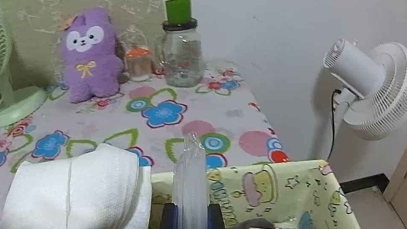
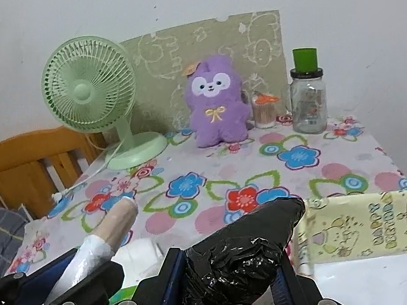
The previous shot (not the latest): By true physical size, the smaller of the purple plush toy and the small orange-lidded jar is the small orange-lidded jar.
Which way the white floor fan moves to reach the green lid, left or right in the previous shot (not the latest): left.
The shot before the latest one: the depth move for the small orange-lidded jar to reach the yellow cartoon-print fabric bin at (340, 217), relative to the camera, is closer
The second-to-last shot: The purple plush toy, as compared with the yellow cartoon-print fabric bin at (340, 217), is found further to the left in the image.
